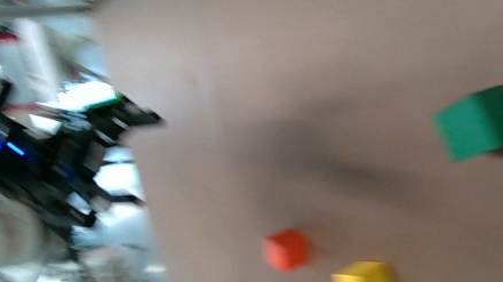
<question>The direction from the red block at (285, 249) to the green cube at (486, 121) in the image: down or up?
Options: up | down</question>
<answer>up</answer>
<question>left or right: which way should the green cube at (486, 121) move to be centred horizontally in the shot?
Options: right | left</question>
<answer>left</answer>
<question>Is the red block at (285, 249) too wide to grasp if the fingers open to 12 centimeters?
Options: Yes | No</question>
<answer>No</answer>
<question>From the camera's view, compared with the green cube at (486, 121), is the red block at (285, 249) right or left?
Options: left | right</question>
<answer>left</answer>
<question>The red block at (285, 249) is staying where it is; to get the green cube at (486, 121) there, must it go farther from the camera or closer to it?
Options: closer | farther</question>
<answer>farther</answer>
